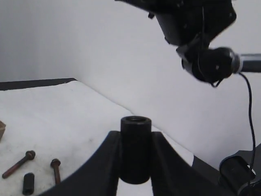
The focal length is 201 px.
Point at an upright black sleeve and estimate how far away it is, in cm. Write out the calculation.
Location: (134, 160)
Edge pixels: (135, 184), (136, 116)
Span in pixels = sqrt((136 - 135)^2 + (184 - 116)^2) = 68 px
Real span: about 3.5 cm
Distance = focal length * real span / span in pixels = 201 * 3.5 / 68 = 10.3 cm
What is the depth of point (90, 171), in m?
0.075
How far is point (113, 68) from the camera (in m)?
0.845
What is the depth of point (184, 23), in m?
0.292
